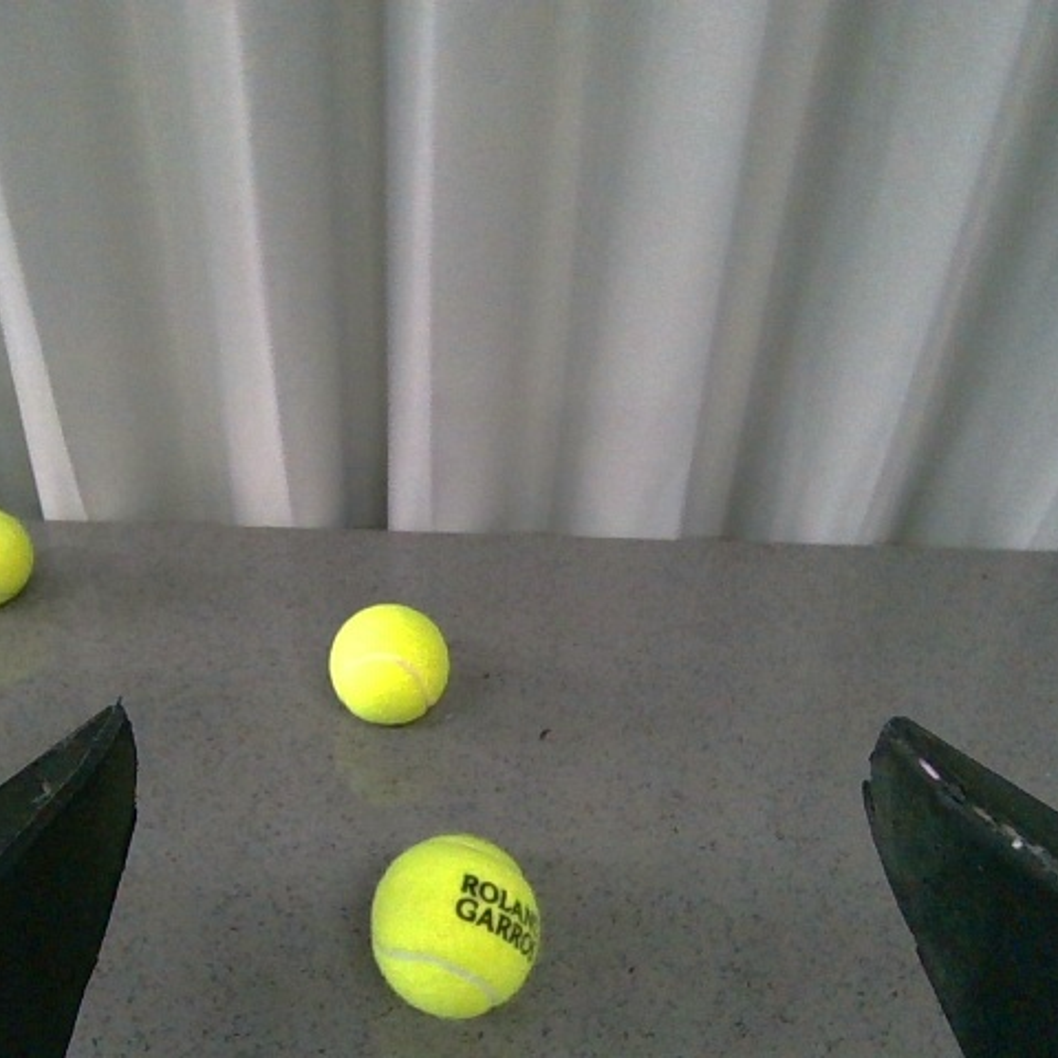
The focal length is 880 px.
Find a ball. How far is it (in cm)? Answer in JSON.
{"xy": [457, 922], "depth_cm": 32.5}
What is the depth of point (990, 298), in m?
0.634
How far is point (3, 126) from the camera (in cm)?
54.1
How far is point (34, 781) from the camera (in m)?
0.083
